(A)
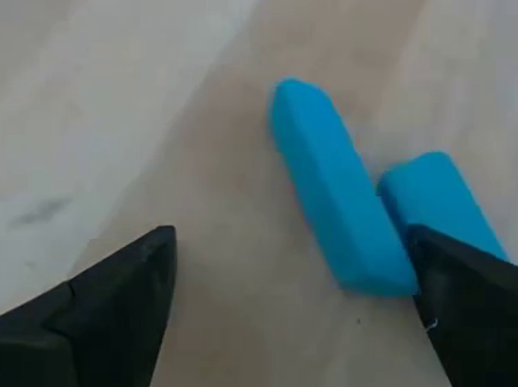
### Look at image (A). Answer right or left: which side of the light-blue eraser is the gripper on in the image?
left

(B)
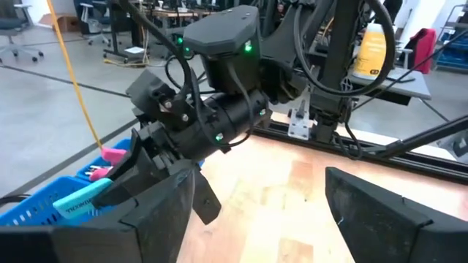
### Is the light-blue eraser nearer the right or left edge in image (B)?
left

